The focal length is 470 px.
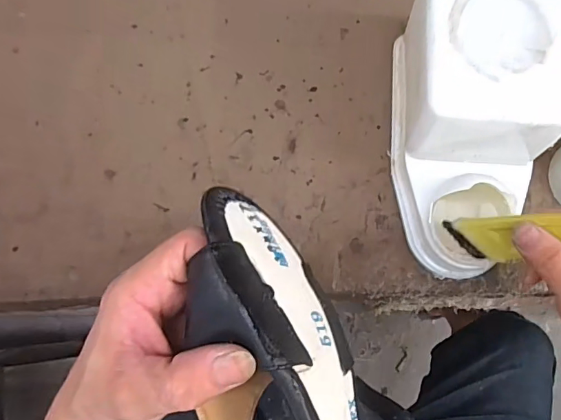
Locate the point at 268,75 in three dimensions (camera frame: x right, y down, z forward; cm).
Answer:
(-0.4, -11.0, 41.5)

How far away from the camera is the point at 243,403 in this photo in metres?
0.25

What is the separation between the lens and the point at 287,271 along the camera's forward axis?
25.7 cm

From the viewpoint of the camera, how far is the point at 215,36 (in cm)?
42.5

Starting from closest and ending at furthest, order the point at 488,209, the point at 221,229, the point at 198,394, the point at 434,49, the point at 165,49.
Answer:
the point at 198,394 → the point at 221,229 → the point at 434,49 → the point at 488,209 → the point at 165,49

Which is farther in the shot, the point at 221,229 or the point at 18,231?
the point at 18,231

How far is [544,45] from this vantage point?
27.5 cm

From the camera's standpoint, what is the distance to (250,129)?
1.338 ft

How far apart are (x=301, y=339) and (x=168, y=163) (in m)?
0.22

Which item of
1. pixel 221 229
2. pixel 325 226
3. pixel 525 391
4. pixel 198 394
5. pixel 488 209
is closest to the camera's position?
pixel 198 394

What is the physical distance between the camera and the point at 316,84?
1.345 ft

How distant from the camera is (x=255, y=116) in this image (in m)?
0.41

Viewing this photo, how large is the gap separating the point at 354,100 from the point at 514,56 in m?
0.15

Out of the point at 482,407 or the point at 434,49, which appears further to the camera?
the point at 482,407

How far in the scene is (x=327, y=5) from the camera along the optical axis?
42.6 cm

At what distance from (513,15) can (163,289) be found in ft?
0.85

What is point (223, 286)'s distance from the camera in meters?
0.22

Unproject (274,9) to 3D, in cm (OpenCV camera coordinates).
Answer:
(0.2, -16.8, 42.8)

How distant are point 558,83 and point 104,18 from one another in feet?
1.16

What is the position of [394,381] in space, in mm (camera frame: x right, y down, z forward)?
(253, 378, 988)

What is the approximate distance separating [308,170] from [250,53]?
0.11 meters

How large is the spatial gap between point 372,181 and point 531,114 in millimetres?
144
